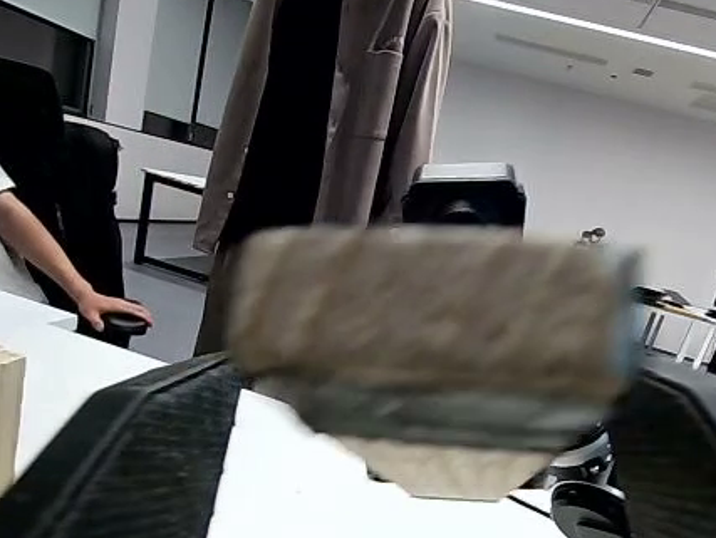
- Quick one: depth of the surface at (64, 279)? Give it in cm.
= 108.1
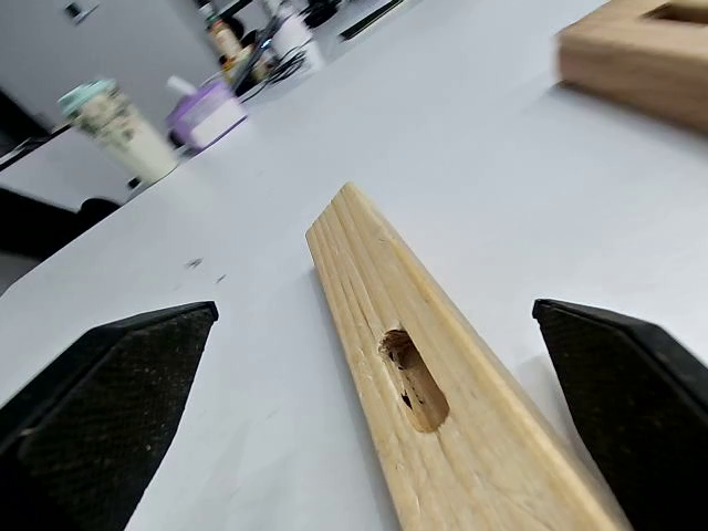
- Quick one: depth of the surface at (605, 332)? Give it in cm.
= 6.7
